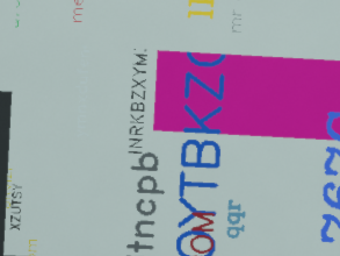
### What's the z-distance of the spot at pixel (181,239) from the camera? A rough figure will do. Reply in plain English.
Measured from the camera, the spot at pixel (181,239) is 196 mm away.

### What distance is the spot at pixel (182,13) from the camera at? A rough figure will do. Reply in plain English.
The distance between the lens and the spot at pixel (182,13) is 194 mm.

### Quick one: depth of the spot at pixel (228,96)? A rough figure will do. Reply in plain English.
Seen from the camera, the spot at pixel (228,96) lies at a depth of 195 mm.

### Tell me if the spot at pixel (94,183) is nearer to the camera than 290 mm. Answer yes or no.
Yes.

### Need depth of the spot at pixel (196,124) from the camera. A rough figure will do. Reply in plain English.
Looking through the camera, the spot at pixel (196,124) is about 195 mm away.

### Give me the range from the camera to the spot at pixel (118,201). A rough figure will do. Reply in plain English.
By my estimate, the spot at pixel (118,201) is 195 mm from the camera.

